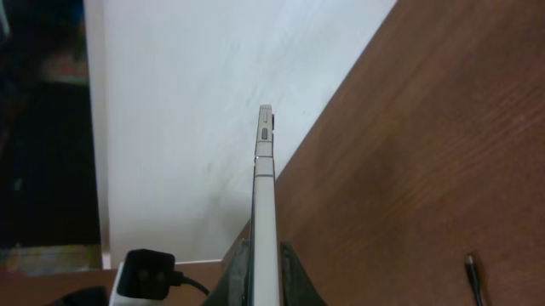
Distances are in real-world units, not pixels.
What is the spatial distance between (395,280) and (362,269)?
0.190 feet

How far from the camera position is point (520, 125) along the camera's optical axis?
0.25 m

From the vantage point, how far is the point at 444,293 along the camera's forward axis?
290mm

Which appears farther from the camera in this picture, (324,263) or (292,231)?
(292,231)

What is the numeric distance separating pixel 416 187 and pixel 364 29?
246mm

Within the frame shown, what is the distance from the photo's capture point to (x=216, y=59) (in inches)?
16.10

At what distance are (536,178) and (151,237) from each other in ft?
2.65

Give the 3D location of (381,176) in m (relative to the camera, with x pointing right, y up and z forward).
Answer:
(0.155, -0.034, 0.386)

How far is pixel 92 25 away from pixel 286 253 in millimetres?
397

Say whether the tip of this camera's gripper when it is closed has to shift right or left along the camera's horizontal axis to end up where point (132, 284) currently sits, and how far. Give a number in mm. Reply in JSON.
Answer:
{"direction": "left", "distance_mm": 127}

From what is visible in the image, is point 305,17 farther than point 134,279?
Yes

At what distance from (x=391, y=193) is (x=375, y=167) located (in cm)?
4.5

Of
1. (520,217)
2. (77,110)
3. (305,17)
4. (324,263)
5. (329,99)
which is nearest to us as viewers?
(520,217)

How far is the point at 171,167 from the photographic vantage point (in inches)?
22.34

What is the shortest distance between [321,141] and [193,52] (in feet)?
0.90

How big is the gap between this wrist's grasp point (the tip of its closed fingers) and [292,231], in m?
0.51

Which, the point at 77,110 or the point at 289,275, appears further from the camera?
the point at 77,110

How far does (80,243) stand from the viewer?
3.182 ft

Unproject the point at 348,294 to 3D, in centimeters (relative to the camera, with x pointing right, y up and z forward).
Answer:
(11.9, -21.6, 41.6)

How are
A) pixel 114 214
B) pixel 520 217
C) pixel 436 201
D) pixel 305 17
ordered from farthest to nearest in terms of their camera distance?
pixel 114 214 → pixel 305 17 → pixel 436 201 → pixel 520 217

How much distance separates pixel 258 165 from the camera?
10.5 cm

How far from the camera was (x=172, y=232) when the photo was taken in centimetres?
77.4

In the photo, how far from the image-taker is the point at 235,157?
585 mm

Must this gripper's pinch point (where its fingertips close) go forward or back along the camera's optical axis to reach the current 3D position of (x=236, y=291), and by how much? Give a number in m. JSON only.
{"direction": "back", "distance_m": 0.035}

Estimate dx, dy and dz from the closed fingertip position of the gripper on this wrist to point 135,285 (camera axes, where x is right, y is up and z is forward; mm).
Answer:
(-124, -89, 159)

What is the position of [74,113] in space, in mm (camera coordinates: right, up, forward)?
(-848, 169, 1188)

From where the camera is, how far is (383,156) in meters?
0.39
